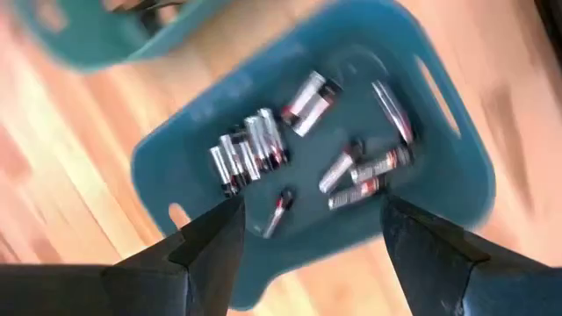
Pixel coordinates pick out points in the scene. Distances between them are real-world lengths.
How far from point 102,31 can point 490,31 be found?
287 millimetres

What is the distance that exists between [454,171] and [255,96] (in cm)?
15.2

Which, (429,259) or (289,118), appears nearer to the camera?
(429,259)

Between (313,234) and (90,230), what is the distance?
27.6 cm

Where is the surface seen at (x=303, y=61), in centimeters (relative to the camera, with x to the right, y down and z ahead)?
(1.5, -7.3, 20.8)

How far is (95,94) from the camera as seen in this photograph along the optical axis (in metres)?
0.29

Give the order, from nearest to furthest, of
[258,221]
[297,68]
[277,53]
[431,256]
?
[431,256] → [277,53] → [297,68] → [258,221]

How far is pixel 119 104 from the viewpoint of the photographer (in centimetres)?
28.3

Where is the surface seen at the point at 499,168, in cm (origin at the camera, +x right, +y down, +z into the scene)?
(16.5, 0.7, 21.5)

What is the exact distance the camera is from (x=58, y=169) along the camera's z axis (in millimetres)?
326

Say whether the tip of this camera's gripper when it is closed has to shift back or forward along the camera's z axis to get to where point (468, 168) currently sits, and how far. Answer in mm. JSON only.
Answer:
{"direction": "forward", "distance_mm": 50}

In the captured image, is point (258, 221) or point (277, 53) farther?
point (258, 221)

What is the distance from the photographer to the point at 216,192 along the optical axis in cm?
26.5

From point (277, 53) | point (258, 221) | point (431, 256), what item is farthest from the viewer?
point (258, 221)

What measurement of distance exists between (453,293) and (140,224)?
323 millimetres

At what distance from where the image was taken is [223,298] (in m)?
0.08

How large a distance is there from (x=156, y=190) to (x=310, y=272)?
165mm

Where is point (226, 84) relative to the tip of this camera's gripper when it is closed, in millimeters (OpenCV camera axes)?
(-47, -67, 73)

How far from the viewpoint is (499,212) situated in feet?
0.73

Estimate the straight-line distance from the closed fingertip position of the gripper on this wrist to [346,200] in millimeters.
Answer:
135

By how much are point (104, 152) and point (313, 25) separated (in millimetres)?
263

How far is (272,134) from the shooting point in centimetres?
23.6

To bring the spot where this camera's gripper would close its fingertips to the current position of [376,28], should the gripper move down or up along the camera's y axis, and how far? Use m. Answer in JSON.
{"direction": "up", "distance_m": 0.099}

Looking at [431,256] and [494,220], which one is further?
[494,220]

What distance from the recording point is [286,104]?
0.23 metres

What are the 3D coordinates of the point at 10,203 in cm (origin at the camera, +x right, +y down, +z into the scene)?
(-34.9, 5.5, 36.1)

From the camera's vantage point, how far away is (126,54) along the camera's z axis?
0.699 feet
